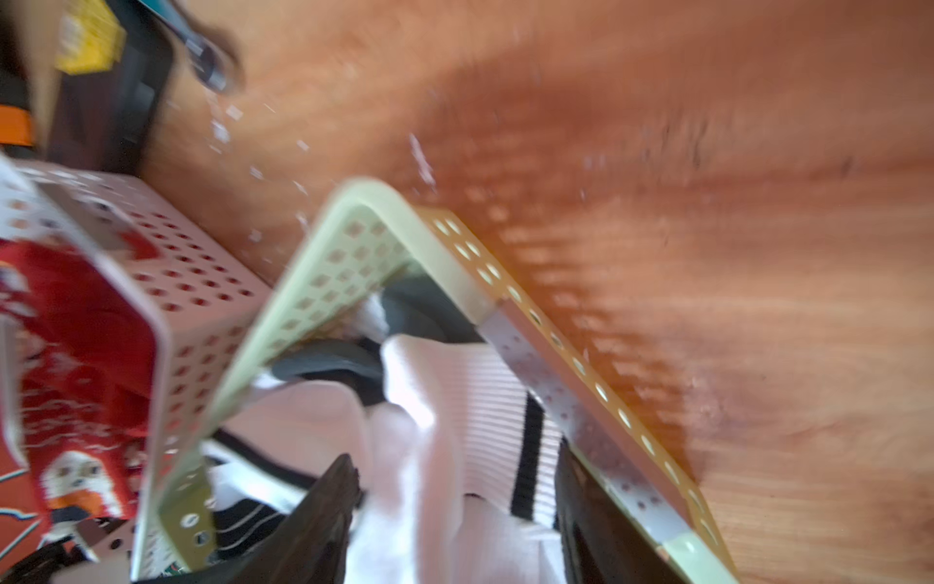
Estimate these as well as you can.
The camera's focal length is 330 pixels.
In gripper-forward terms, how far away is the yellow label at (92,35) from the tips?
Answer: About 23.7 cm
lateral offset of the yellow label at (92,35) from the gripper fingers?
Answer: Left by 28.1 cm
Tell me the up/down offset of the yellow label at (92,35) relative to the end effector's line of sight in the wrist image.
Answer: Up by 13.6 cm
